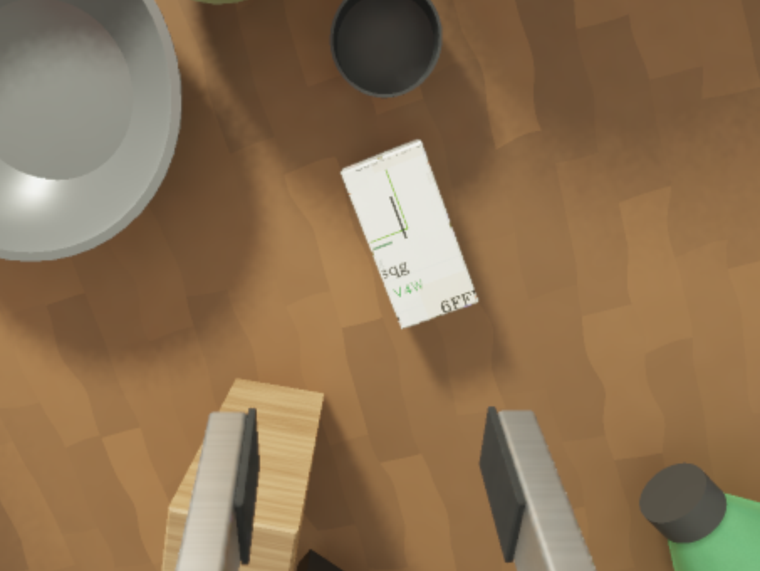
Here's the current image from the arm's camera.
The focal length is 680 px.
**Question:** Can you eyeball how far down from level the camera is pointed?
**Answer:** 75°

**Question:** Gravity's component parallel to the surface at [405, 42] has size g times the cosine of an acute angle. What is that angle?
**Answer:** 90°

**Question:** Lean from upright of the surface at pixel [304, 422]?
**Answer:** 0°

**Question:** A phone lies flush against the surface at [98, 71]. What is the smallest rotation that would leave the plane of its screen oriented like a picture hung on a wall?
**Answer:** 90°

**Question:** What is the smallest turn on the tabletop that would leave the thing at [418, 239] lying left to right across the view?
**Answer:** 69°

